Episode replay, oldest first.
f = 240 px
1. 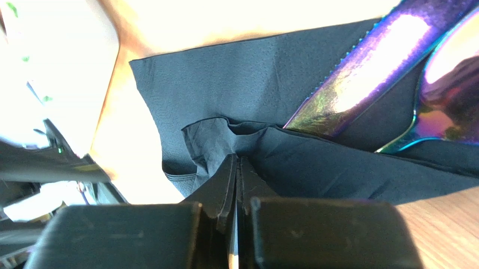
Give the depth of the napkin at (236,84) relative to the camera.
13.0 centimeters, roughly.

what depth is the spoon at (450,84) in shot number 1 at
The spoon at (450,84) in shot number 1 sits about 7.3 centimeters away.

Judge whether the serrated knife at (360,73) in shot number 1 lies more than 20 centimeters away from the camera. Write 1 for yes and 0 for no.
0

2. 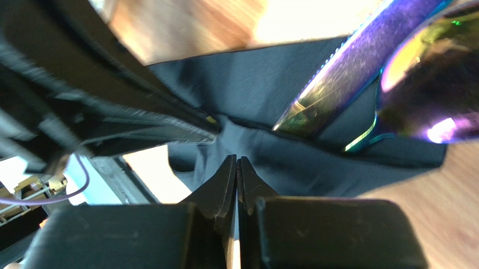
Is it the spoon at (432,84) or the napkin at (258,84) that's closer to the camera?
The closer one is the spoon.

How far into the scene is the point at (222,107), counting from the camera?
Roughly 16.0 centimeters.

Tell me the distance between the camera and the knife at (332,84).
Its depth is about 10.6 centimeters.

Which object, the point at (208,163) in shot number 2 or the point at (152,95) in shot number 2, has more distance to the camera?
I think the point at (208,163) in shot number 2.

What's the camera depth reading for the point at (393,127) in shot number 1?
9.0 centimeters or so.

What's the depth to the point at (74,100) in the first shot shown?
I'd say 31.9 centimeters.

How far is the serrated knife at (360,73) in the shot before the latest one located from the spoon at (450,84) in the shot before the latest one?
Around 2.6 centimeters.

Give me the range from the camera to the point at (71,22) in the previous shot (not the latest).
Estimated at 22.8 centimeters.

